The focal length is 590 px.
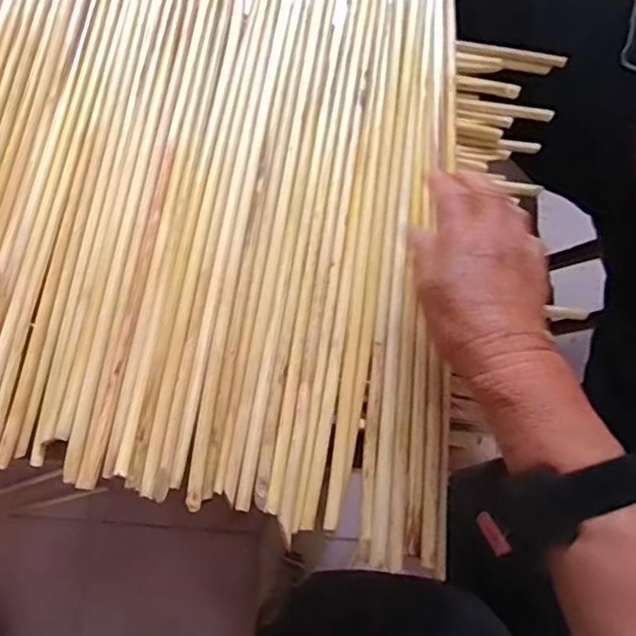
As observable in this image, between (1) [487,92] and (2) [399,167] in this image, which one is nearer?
(2) [399,167]

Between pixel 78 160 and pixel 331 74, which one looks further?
pixel 331 74

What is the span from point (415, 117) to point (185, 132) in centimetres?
18.0

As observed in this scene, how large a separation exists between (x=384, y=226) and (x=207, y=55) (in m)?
0.209

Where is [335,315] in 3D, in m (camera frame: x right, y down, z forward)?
(0.008, -0.001, 0.430)

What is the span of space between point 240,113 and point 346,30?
123 millimetres

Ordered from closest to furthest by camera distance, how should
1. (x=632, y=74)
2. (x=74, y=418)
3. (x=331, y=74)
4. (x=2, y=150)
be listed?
(x=74, y=418) < (x=2, y=150) < (x=331, y=74) < (x=632, y=74)

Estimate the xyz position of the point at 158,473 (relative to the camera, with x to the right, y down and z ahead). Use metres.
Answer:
(-0.103, 0.099, 0.358)

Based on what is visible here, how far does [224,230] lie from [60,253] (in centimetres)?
12.2

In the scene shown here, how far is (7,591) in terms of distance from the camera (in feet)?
2.270

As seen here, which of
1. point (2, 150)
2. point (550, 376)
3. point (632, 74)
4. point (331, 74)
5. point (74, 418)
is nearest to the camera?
point (550, 376)

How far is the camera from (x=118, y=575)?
0.738 meters

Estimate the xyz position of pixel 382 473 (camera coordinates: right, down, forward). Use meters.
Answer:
(0.039, 0.105, 0.405)

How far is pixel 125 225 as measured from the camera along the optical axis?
0.425 m

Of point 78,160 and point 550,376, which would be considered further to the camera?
point 78,160

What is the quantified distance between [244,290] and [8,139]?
8.78 inches

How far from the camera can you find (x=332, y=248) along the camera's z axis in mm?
448

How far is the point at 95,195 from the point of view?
0.430 m

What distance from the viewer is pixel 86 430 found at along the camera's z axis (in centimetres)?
36.7

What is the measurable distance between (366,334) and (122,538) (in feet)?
1.716

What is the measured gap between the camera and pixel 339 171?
0.473m

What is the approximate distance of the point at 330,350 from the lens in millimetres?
421

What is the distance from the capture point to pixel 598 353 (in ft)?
2.009
